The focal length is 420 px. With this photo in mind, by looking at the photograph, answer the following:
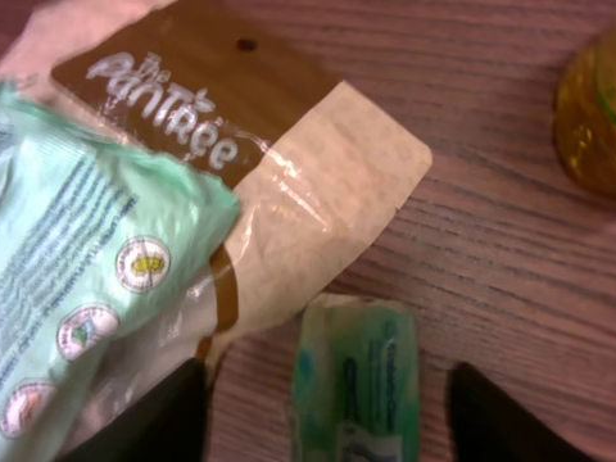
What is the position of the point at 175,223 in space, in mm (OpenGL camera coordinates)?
(-34, 2, -108)

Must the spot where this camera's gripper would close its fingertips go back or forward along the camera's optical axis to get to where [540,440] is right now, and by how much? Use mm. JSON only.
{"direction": "back", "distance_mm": 36}

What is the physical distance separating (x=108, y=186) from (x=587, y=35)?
172 mm

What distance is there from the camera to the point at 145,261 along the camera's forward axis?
0.343 ft

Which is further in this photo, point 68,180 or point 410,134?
point 410,134

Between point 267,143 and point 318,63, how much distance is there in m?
0.050

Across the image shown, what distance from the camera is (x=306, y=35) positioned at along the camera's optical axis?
165 millimetres

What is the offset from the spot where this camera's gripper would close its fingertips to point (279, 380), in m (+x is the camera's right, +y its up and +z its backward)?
(-0.017, -0.016, -0.047)

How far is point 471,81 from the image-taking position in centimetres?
15.1

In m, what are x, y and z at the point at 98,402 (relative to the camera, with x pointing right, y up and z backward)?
(-0.059, -0.049, -0.122)

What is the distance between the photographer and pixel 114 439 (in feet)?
0.207

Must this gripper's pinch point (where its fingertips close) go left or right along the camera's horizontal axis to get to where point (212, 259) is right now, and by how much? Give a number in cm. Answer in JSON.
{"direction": "left", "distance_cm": 3.5}

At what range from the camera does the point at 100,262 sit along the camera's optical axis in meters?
0.103

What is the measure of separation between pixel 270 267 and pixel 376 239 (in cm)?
4.0

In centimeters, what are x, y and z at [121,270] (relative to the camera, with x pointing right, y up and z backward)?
(-4.5, -0.9, -10.3)

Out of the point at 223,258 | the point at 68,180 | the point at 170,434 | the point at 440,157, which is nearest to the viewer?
the point at 170,434

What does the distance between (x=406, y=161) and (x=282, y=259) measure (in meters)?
0.056

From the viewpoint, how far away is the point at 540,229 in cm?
13.8

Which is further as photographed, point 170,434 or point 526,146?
point 526,146

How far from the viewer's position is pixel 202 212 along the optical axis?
11.2cm

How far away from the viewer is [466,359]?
5.28 inches

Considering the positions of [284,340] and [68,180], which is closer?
[68,180]

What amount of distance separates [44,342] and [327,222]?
80 mm

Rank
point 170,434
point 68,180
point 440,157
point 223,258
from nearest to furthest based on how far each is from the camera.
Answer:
point 170,434 → point 68,180 → point 223,258 → point 440,157

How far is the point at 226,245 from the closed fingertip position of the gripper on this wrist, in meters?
0.054

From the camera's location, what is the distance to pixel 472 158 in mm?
146

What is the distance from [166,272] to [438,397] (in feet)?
0.307
